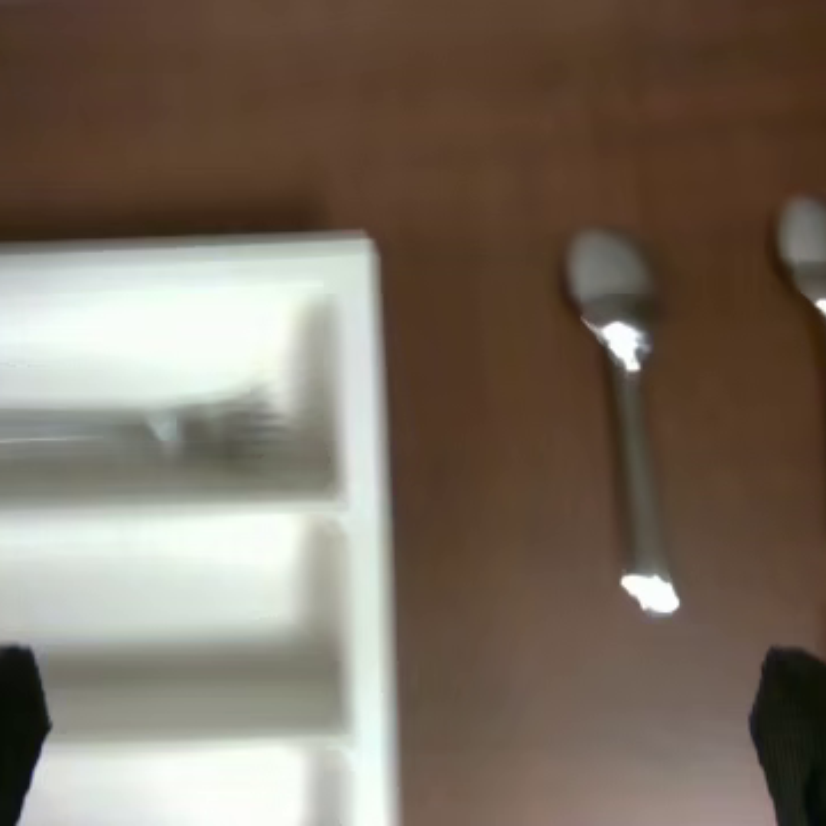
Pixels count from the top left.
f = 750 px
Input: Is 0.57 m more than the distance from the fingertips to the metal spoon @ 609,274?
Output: Yep
